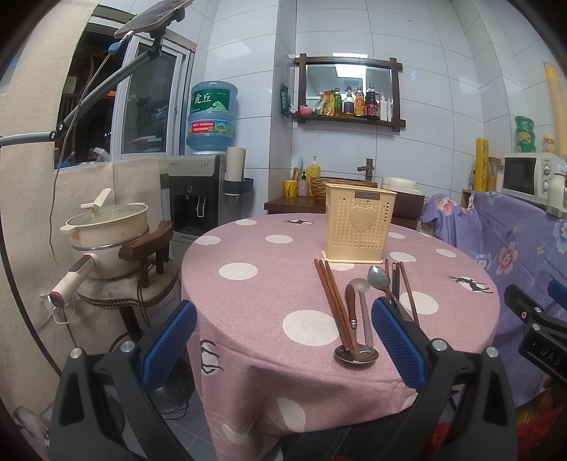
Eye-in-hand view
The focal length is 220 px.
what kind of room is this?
It looks like a home kitchen or dining area with white tiled walls.
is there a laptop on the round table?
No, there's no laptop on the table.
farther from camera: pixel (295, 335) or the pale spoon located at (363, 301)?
the pale spoon located at (363, 301)
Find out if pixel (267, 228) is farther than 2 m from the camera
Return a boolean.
false
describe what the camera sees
A round table with a pink dotted cloth holds a cream basket and several utensils, with a pot on a chair to the left, a water dispenser behind it, a mirrored shelf of bottles on the tiled wall, a microwave on the right, and black robot arms with blue pads in the foreground.
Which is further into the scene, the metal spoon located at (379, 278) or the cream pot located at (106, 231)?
the cream pot
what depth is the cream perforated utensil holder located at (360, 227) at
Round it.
0.41 m
